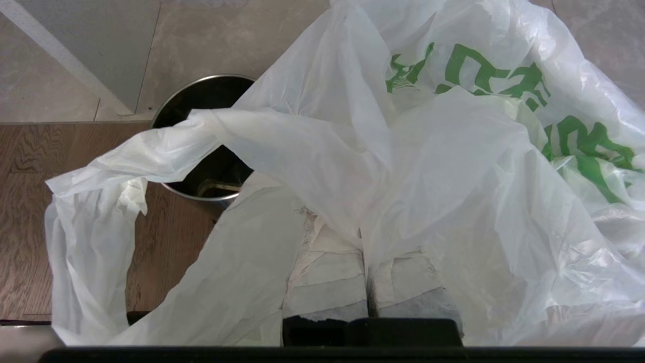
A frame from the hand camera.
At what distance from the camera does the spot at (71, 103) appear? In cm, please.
83.2 centimeters
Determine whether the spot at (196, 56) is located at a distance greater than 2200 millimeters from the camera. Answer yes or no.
no
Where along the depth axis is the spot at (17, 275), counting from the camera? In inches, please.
26.7 inches
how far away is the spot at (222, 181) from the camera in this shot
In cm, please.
68.9 centimeters
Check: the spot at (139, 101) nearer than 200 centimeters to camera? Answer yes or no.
yes
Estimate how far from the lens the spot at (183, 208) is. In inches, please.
28.4 inches
